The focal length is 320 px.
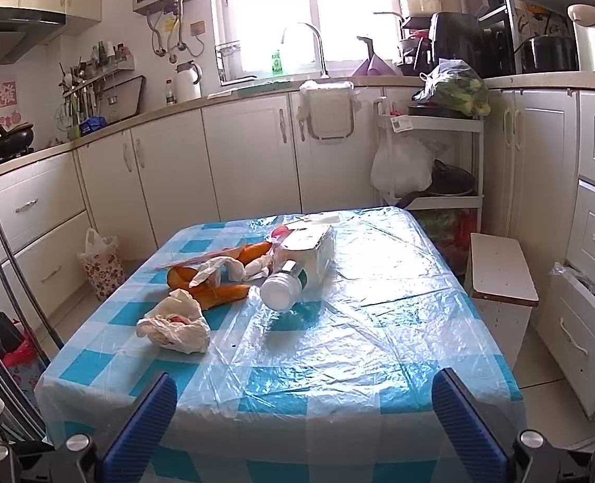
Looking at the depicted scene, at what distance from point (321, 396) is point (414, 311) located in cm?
14.9

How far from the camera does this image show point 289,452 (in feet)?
0.705

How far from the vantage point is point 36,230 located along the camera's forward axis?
1.072 metres

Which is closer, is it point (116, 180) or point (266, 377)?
point (266, 377)

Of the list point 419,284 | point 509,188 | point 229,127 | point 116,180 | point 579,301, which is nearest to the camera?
point 419,284

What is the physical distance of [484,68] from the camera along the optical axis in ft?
3.375

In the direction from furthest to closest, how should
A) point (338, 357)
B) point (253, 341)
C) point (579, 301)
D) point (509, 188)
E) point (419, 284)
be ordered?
point (509, 188) > point (579, 301) > point (419, 284) > point (253, 341) > point (338, 357)

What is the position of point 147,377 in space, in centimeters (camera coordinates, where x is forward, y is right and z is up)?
(26.6, -14.6, -12.6)

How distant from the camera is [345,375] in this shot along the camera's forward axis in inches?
9.86

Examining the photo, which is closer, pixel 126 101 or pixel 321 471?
pixel 321 471

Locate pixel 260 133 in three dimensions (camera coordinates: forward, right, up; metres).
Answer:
(1.256, -0.148, 0.444)

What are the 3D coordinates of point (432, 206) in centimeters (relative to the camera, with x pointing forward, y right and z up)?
(103.1, 45.9, 12.8)

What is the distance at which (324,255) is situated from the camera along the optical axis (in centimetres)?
41.6

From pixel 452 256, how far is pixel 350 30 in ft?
4.426

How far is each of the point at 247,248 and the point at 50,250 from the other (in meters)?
1.234

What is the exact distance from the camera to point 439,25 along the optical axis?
1.019 m

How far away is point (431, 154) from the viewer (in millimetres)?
1029

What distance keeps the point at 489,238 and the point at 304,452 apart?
0.892 meters

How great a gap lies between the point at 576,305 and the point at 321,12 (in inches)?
71.88

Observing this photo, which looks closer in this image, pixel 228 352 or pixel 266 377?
pixel 266 377

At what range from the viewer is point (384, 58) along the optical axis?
60.73 inches

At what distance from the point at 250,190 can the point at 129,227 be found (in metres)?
0.667

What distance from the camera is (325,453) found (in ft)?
0.693
